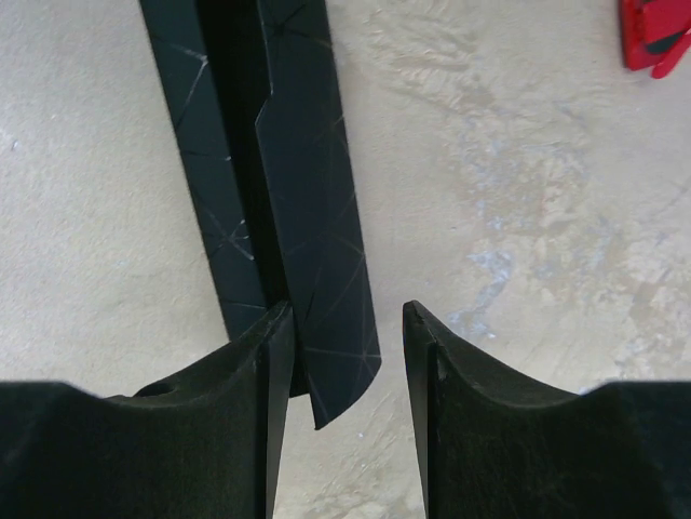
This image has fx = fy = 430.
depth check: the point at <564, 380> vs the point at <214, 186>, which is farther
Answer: point at <564, 380>
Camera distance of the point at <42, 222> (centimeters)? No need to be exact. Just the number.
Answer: 16
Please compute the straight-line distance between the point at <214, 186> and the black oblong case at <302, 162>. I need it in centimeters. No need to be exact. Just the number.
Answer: 3
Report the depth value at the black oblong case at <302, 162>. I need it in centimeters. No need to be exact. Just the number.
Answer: 16
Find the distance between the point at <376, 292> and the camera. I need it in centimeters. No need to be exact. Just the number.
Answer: 22
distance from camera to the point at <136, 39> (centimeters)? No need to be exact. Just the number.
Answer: 16
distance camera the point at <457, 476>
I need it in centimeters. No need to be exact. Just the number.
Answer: 7
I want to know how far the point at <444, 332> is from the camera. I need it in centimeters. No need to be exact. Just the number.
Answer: 11
